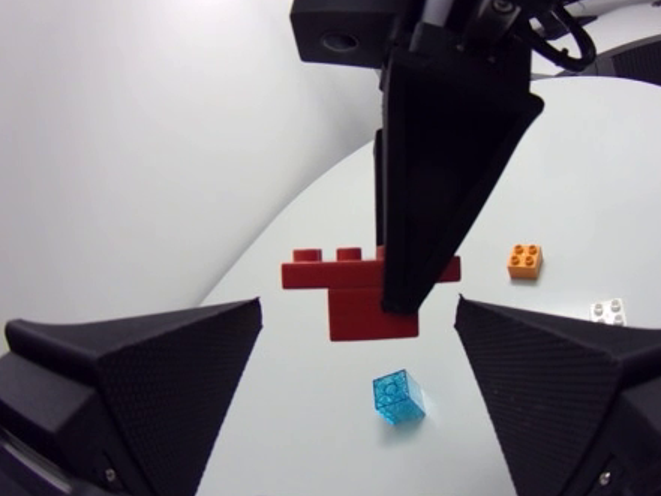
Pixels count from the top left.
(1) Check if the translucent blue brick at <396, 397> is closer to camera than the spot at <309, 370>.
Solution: yes
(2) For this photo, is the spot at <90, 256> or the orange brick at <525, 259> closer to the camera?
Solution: the orange brick at <525, 259>
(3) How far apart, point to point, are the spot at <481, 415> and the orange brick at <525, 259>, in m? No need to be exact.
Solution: 0.16m
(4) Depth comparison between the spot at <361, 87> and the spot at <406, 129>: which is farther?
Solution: the spot at <361, 87>
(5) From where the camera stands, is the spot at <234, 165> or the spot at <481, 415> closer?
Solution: the spot at <481, 415>
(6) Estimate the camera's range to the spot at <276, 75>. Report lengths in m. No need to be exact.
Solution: 0.84m
